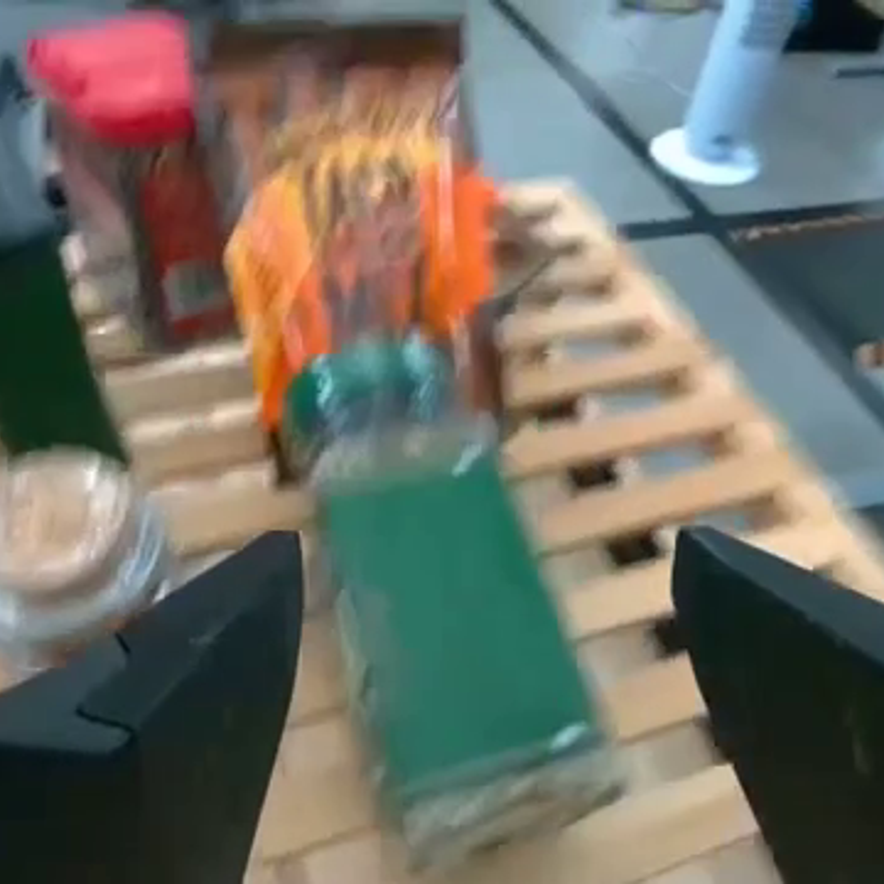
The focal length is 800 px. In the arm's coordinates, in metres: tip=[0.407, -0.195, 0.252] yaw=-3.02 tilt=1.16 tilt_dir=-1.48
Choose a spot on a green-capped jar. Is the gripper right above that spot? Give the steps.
Green-capped jar: pixel (445, 602)
Where the gripper would land: (451, 730)
Gap right in the image ≈ -0.001 m
Gap up in the image ≈ 0.023 m
Image right, in the arm's axes = (cos(yaw), sin(yaw)) = (cos(-3.02), sin(-3.02)) = (-0.993, -0.121)
Image up, in the arm's axes = (-sin(yaw), cos(yaw)) = (0.121, -0.993)
Move = gap right * image right + gap up * image up = -0.001 * (-0.993, -0.121) + 0.023 * (0.121, -0.993) = (0.004, -0.023) m
Target = tip + move = (0.407, -0.195) + (0.004, -0.023) = (0.411, -0.218) m
Length of the move = sqrt(0.004^2 + (-0.023)^2) = 0.023 m
Lined up (within 0.02 m)? 0.023 >= 0.02, so no
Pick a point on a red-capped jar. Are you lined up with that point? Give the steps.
Red-capped jar: pixel (138, 182)
Where the gripper would land: (451, 730)
Gap right in the image ≈ -0.082 m
Gap up in the image ≈ 0.135 m
Image right, in the arm's axes = (cos(yaw), sin(yaw)) = (cos(-3.02), sin(-3.02)) = (-0.993, -0.121)
Image up, in the arm's axes = (-sin(yaw), cos(yaw)) = (0.121, -0.993)
Move = gap right * image right + gap up * image up = -0.082 * (-0.993, -0.121) + 0.135 * (0.121, -0.993) = (0.098, -0.124) m
Target = tip + move = (0.407, -0.195) + (0.098, -0.124) = (0.505, -0.319) m
Length of the move = sqrt(0.098^2 + (-0.124)^2) = 0.158 m
Lined up (within 0.02 m)? 0.158 >= 0.02, so no
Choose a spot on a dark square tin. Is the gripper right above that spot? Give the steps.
Dark square tin: pixel (3, 281)
Where the gripper would land: (451, 730)
Gap right in the image ≈ -0.096 m
Gap up in the image ≈ 0.077 m
Image right, in the arm's axes = (cos(yaw), sin(yaw)) = (cos(-3.02), sin(-3.02)) = (-0.993, -0.121)
Image up, in the arm's axes = (-sin(yaw), cos(yaw)) = (0.121, -0.993)
Move = gap right * image right + gap up * image up = -0.096 * (-0.993, -0.121) + 0.077 * (0.121, -0.993) = (0.105, -0.065) m
Target = tip + move = (0.407, -0.195) + (0.105, -0.065) = (0.512, -0.260) m
Length of the move = sqrt(0.105^2 + (-0.065)^2) = 0.123 m
Lined up (within 0.02 m)? 0.123 >= 0.02, so no
